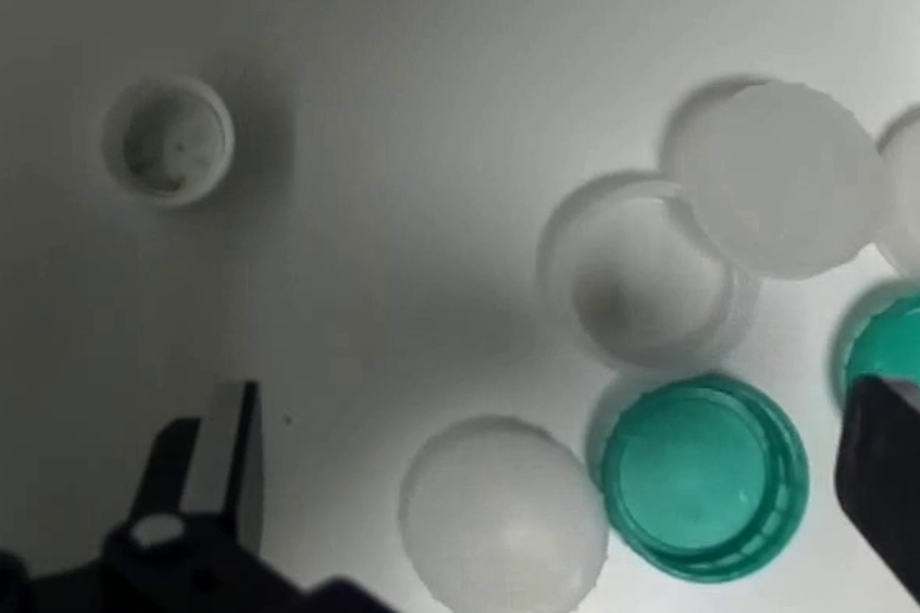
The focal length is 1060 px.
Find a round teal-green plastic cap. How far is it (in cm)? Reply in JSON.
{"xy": [703, 449], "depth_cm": 21.8}
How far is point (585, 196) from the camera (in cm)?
22.4
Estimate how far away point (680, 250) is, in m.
0.223
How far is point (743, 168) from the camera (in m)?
0.221
